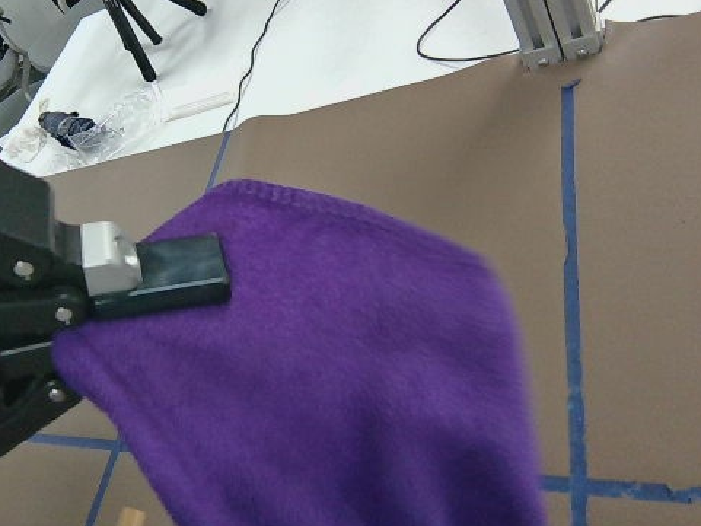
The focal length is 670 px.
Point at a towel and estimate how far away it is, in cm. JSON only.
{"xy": [338, 410], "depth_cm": 19.6}
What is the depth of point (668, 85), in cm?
54.3
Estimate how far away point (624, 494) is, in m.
0.394
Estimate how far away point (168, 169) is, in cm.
87.4
